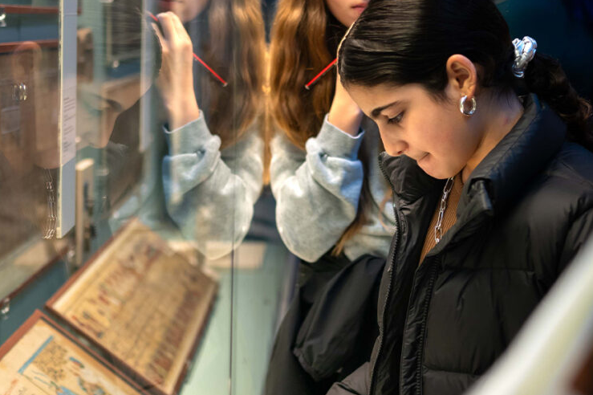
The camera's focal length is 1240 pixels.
Q1. How far away from the viewer does the blurred person in background at pixel column 558, row 0 sit (feet)? Round it.
A1. 7

Q2. Depth check: is the silver necklace at pixel column 442, row 209 in front of the girl holding pen at pixel column 326, row 162 from the camera's point of view? Answer yes or no.
A2. yes

Q3. which of point column 479, row 278 and point column 65, row 148 does the camera see from farther away
A3. point column 65, row 148

